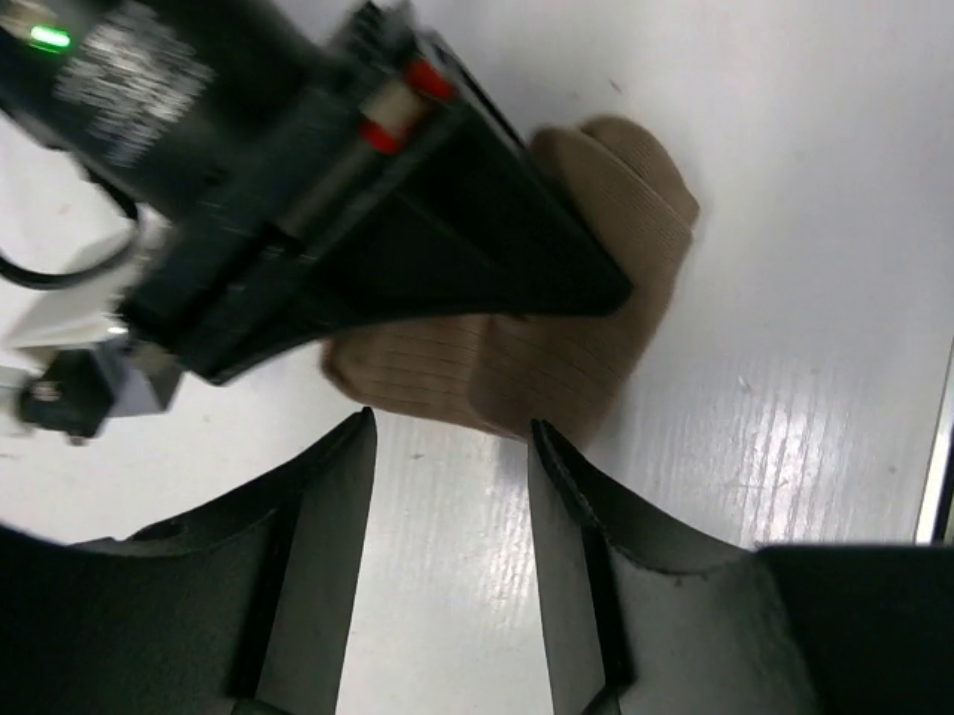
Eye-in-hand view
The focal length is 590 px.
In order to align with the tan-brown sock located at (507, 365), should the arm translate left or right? right
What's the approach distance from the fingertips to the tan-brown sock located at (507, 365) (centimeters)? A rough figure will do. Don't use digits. three centimetres
